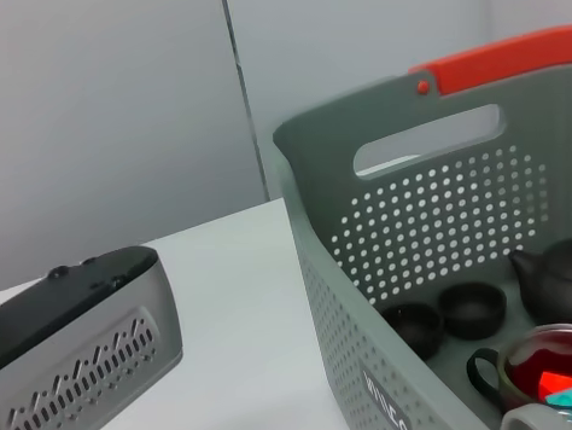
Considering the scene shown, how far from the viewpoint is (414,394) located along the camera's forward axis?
0.292 metres

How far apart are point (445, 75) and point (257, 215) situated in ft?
1.040

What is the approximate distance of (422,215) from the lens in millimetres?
524

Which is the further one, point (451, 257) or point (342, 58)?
point (342, 58)

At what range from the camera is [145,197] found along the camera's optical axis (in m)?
0.838

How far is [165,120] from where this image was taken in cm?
80.5

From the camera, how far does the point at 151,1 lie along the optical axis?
2.448 feet

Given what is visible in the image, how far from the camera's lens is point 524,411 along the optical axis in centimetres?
21.4

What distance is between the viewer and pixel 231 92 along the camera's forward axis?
808 millimetres

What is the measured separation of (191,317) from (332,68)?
1.136ft

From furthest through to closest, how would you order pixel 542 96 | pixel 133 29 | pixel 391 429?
pixel 133 29, pixel 542 96, pixel 391 429

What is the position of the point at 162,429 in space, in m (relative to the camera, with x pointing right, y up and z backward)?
(-0.086, -0.149, -0.507)

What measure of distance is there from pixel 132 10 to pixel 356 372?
503 millimetres

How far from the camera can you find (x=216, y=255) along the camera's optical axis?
702 mm

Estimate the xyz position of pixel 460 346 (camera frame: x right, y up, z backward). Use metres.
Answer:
(0.122, -0.092, -0.519)

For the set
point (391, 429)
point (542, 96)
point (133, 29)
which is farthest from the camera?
point (133, 29)

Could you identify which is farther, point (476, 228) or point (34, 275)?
point (34, 275)

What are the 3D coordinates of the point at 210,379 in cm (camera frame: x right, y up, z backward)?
(-5.6, -12.3, -54.3)

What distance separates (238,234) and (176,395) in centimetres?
22.8

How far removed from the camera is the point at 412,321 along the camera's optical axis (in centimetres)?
52.7

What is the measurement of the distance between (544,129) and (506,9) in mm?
293

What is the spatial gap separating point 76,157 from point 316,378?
16.36 inches
